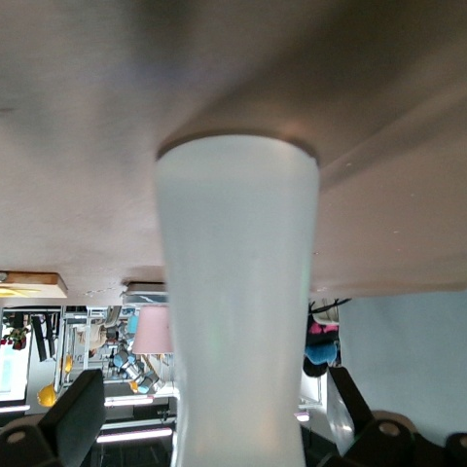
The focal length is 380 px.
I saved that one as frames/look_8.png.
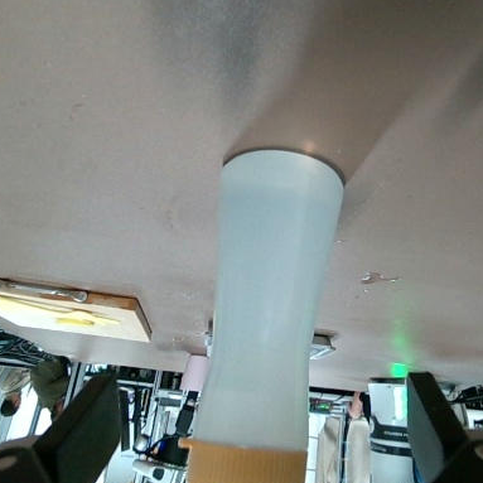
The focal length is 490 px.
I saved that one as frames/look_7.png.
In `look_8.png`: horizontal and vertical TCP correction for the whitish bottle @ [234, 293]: right by 8 millimetres / up by 40 millimetres
